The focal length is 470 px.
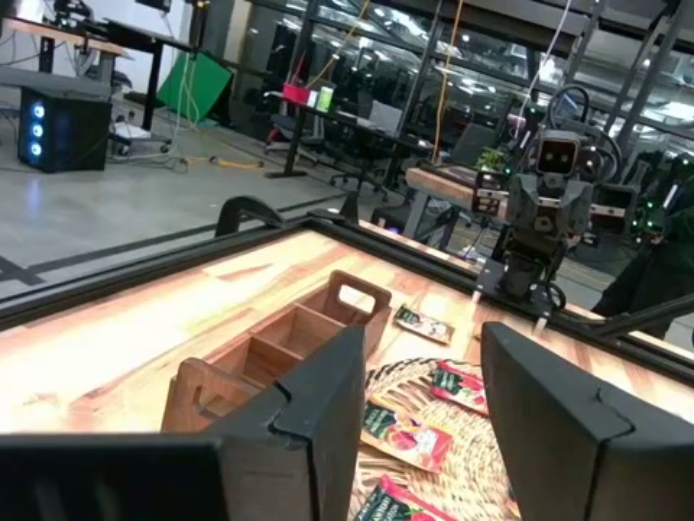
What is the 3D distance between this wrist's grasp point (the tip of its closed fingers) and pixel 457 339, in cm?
49.3

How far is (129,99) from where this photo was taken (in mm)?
4365

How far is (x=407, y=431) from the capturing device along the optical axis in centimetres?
37.1

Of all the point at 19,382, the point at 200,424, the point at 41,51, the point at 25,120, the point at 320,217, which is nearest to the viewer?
the point at 200,424

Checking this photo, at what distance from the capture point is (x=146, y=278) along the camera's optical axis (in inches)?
19.74

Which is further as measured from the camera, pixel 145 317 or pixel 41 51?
pixel 41 51

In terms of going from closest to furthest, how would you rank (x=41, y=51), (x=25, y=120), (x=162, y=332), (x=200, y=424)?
(x=200, y=424)
(x=162, y=332)
(x=25, y=120)
(x=41, y=51)

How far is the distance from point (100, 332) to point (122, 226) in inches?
102.32

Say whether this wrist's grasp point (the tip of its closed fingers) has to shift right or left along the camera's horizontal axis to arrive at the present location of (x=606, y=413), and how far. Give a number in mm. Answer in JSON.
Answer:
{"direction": "right", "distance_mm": 17}

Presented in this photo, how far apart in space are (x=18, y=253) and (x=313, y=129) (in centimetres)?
275.9

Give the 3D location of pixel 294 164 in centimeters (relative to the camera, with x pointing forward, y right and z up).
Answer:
(451.4, -49.2, 91.1)

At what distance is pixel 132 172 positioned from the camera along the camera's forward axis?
3.710 m

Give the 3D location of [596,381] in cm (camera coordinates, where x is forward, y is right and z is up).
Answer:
(7.2, 4.0, -1.9)

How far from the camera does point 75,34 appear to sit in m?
2.956

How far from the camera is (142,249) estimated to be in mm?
2574

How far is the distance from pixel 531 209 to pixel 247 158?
4.574 meters

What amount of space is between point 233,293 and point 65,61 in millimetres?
3983

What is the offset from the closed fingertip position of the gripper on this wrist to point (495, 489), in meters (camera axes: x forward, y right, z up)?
(0.234, 0.093, -0.152)

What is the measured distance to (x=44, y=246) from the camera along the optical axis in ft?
7.571

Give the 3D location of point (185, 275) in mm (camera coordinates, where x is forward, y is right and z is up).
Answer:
(544, -180, -17)

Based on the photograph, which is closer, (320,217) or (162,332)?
(162,332)

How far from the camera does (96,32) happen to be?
10.969 ft

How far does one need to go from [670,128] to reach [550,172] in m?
3.767

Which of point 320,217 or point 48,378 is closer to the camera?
point 48,378

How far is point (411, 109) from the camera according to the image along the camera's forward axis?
3921mm

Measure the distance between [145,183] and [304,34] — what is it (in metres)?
1.883

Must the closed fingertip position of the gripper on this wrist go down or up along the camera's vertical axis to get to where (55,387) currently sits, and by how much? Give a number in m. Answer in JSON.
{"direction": "down", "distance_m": 0.067}
